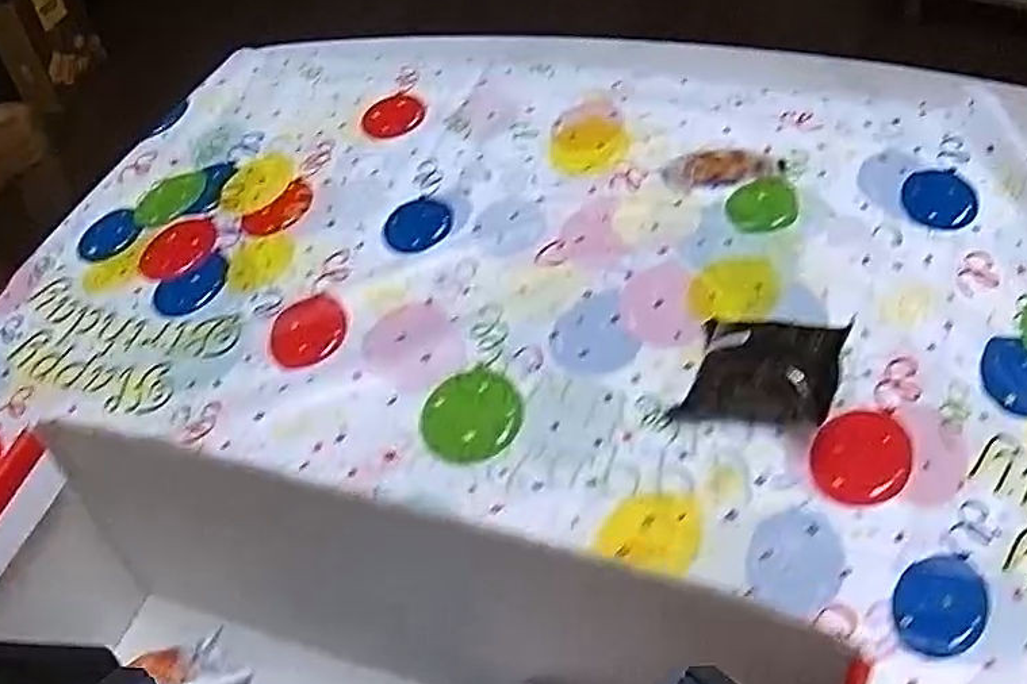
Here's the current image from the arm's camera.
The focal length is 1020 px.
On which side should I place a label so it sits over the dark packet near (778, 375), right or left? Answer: right
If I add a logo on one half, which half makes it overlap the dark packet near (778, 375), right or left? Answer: right
